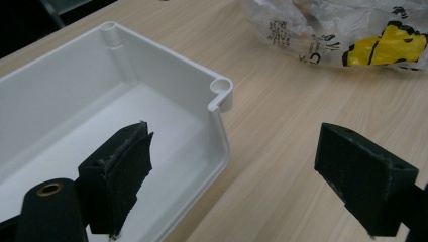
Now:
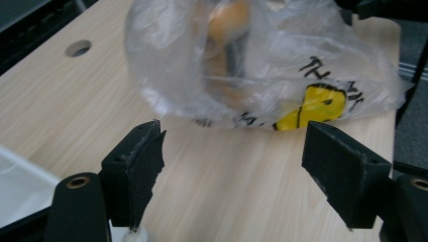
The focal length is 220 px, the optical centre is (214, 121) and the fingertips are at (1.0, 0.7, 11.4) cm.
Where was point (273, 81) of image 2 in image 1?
[357, 6]
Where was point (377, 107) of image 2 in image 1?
out of view
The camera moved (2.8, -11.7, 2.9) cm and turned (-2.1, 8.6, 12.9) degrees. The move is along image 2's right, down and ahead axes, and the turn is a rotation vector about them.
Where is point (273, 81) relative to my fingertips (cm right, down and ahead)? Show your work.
Match in image 1: (357, 6)
Lens distortion: small
Corrected for the turn = (357, 6) rotated by (2.1, -8.6, -12.9) degrees = (289, -20)
Shift in y = -20 - 81 = -101 px
Pixels from centre = -20 - 121 = -141 px
Depth = (focal length · move down - pixels from centre · move ahead) / shift = (220 · (-11.7) - (-141) · 2.9) / (-101) = (-2574 - (-408.9)) / (-101) = -2165.1 / (-101) = 21.4 cm
Right of the camera = (x - centre x) · depth / focal length = (273 - 214) · 21.4 / 220 = 5.7 cm
Down from the camera = (y - centre y) · depth / focal length = (81 - 121) · 21.4 / 220 = -3.9 cm
From the fingertips = (right, down, depth) - fingertips = (5.7, -3.9, 21.4) - (1.0, 0.7, 11.4) = (4.7, -4.6, 10.0) cm
Would closing now pinch that exact spot? no
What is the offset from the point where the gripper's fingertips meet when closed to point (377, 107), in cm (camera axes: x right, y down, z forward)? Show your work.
Match in image 1: out of view, so can't triangulate
Depth ≈ 26.1 cm
Right of the camera ≈ 19.6 cm
Down from the camera ≈ -1.7 cm
From the fingertips = (right, down, depth) - fingertips = (19.6, -1.7, 26.1) - (1.0, 0.7, 11.4) = (18.6, -2.4, 14.7) cm
Would closing now pinch that exact spot? no
